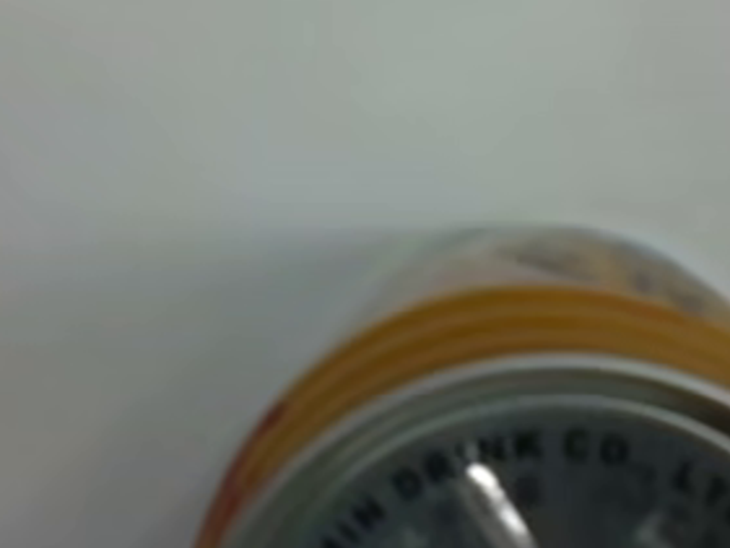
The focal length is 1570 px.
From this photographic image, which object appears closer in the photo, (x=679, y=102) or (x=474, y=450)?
(x=474, y=450)

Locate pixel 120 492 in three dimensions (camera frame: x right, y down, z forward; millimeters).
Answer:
(-29, 26, 192)

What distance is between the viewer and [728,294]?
7.23 inches

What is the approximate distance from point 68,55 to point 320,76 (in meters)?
0.03

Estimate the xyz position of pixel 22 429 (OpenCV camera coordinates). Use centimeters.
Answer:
(-4.1, 1.8, 19.3)

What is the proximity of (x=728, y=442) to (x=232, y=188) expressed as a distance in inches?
3.65

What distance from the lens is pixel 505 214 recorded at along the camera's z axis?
187 mm

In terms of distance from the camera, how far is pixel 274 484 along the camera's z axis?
0.368ft

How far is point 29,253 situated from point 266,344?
0.03 m

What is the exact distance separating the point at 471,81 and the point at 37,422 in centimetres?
6.6

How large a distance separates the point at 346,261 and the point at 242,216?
0.53 inches

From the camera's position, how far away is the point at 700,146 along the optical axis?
18.3 cm

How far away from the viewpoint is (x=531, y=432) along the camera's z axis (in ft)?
0.36

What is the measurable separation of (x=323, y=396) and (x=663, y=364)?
0.086 ft

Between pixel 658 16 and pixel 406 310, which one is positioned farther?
pixel 658 16

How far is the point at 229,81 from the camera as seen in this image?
0.618ft

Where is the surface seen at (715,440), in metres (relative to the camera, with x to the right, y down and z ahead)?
(0.024, 0.012, 0.109)

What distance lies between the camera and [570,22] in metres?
0.18

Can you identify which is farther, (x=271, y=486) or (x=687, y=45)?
(x=687, y=45)

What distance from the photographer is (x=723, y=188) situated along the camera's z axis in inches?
7.20

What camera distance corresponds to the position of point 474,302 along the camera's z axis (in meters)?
0.12
